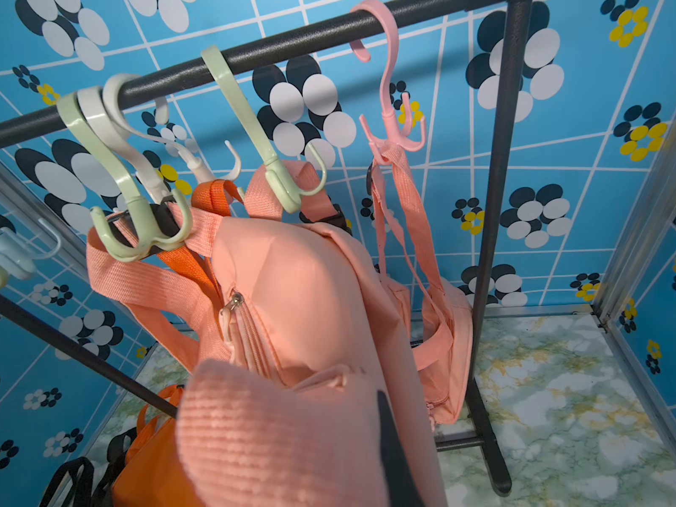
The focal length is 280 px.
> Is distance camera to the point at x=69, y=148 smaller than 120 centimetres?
Yes
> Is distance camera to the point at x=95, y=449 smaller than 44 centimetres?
No
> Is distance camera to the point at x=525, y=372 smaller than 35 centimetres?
No
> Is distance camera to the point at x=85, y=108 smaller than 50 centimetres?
Yes
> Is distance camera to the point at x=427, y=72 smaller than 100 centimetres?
Yes
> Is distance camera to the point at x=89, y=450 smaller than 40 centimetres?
No
